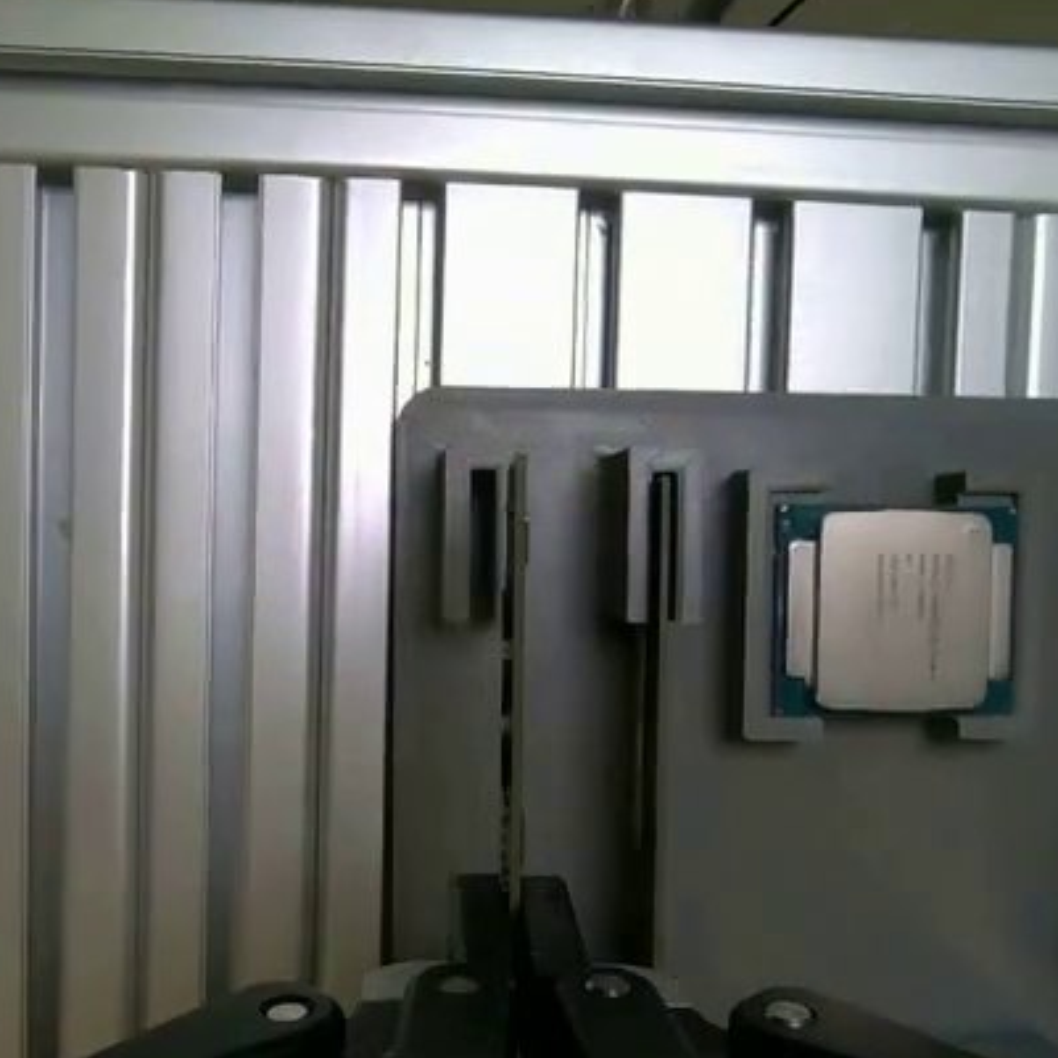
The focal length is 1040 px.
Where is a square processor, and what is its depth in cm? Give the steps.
Location: (890, 594)
Endpoints: (779, 608), (1011, 608)
Size in pixels = 1011 − 779 = 232 px
True size ≈ 5.1 cm
Distance from the camera = focal length × true size / size in pixels = 1040 × 5.1 / 232 = 22.9 cm
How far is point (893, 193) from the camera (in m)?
0.235
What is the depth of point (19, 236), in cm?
22.5
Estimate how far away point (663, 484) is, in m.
0.204
